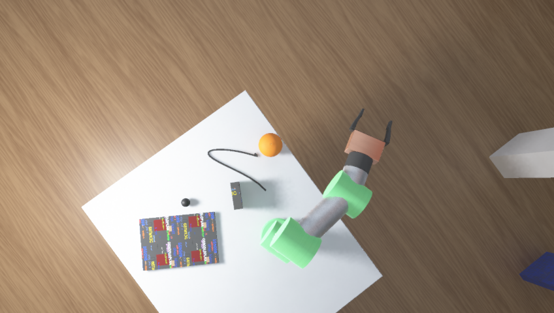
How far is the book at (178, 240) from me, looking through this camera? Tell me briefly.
Seen from the camera, the book at (178, 240) lies at a depth of 145 centimeters.
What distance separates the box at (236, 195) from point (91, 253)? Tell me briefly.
The segment joining the box at (236, 195) and point (91, 253) has a length of 107 centimeters.
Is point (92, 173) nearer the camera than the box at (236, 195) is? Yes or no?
No.
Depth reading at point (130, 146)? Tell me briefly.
From the lens, point (130, 146) is about 213 centimeters away.
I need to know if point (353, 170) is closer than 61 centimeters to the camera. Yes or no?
No.
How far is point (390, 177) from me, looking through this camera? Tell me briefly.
The range from the camera to point (390, 177) is 221 centimeters.
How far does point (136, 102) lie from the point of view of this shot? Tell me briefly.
Point (136, 102) sits 214 centimeters from the camera.
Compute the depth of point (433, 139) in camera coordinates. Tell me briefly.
Point (433, 139) lies at roughly 223 centimeters from the camera.
